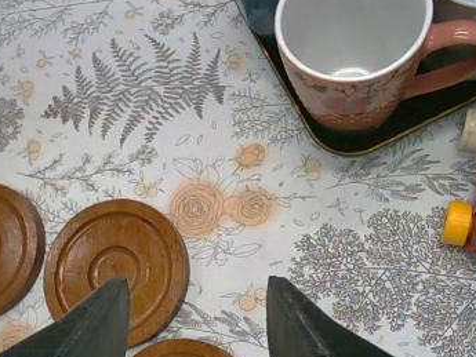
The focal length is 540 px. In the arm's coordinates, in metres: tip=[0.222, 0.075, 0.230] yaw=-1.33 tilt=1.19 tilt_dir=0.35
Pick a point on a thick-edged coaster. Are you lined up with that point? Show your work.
Thick-edged coaster: pixel (116, 239)
Going straight down, the gripper lands at: (291, 345)
Error right in the picture ≈ -0.122 m
Error up in the picture ≈ 0.077 m
Picture right, in the arm's axes = (cos(yaw), sin(yaw)) = (cos(-1.33), sin(-1.33)) = (0.238, -0.971)
Picture up, in the arm's axes = (-sin(yaw), cos(yaw)) = (0.971, 0.238)
Move = error right × picture right + error up × picture up = -0.122 × (0.238, -0.971) + 0.077 × (0.971, 0.238) = (0.046, 0.137) m
Goal = tip + move = (0.222, 0.075) + (0.046, 0.137) = (0.268, 0.212) m
Length of the move = √(0.046² + 0.137²) = 0.145 m
Lined up (within 0.02 m)? 0.145 ≥ 0.02, so no
